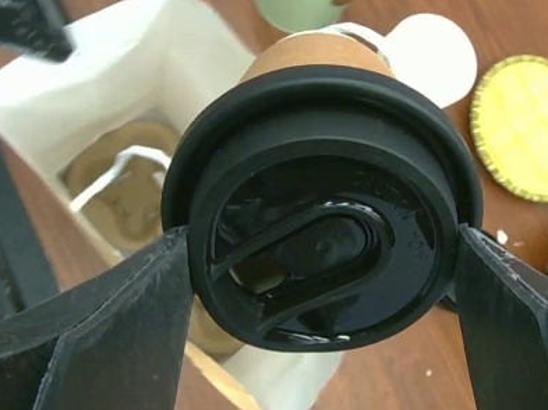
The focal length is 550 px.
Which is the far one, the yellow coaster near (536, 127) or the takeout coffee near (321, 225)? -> Probably the yellow coaster.
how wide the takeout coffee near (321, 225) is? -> Maybe 7.8 centimetres.
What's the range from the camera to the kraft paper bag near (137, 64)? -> Maybe 31.1 centimetres.
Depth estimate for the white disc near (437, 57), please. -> That's 51.1 centimetres.
